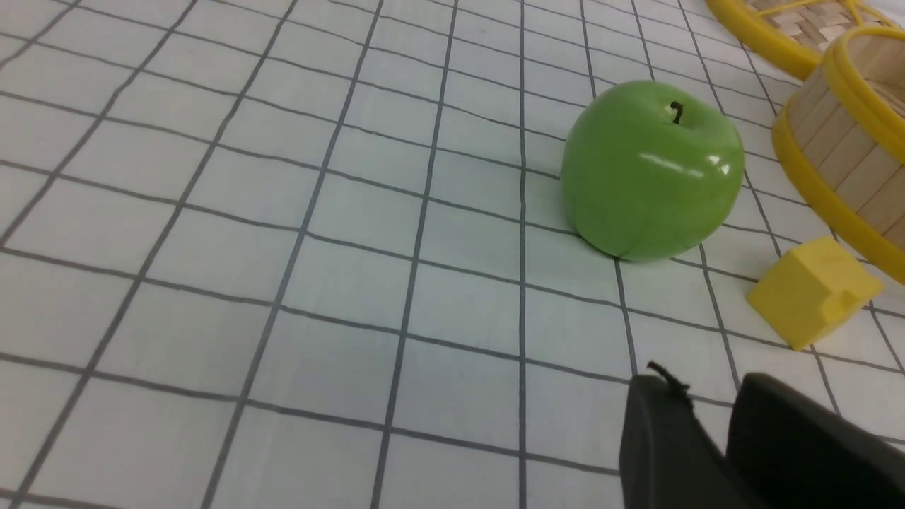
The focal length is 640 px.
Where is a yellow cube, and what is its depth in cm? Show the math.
Location: (814, 290)
Endpoints: (773, 329), (851, 254)
Apparent size = sqrt((851 - 773)^2 + (329 - 254)^2) = 108 px
True size: about 4.8 cm
Depth = focal length * true size / apparent size = 640 * 4.8 / 108 = 28.4 cm
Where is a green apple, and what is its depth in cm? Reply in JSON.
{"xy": [651, 170], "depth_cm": 26.3}
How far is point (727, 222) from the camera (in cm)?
35.5
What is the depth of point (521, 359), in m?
0.253
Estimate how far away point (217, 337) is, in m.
0.224
